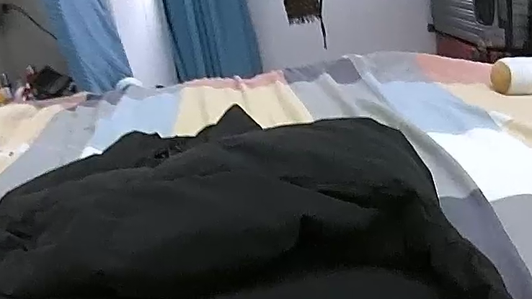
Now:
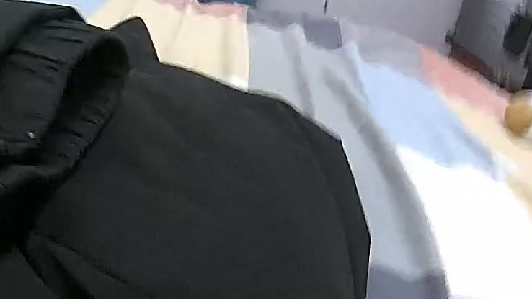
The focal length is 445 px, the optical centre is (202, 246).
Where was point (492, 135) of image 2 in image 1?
[486, 99]
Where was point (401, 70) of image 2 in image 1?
[407, 79]
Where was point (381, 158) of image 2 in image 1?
[420, 143]
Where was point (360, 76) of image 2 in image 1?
[382, 94]
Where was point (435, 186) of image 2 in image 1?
[457, 147]
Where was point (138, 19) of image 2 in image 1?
[235, 106]
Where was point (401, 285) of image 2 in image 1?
[458, 201]
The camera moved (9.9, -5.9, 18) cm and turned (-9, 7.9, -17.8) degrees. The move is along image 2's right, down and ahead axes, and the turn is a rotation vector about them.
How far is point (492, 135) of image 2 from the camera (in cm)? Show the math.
Same point in image 1: (486, 99)
Lens distortion: too large to triangulate
Depth ≈ 46.9 cm
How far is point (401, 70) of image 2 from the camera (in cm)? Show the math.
Same point in image 1: (407, 79)
Lens distortion: too large to triangulate
Depth ≈ 55.8 cm
